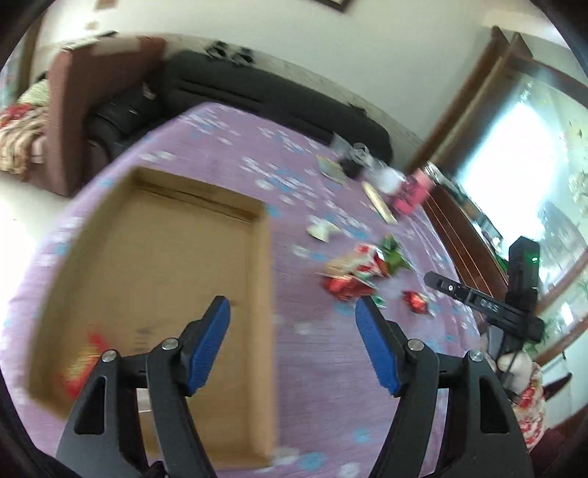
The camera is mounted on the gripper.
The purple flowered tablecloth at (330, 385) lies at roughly 20.3 centimetres from the camera.
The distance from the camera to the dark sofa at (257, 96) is 120.4 centimetres.
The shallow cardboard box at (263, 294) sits 22.1 centimetres from the camera.
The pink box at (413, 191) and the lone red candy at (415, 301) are 36.1 centimetres apart.
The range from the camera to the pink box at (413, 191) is 57.3 centimetres.
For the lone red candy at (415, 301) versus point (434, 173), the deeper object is point (434, 173).
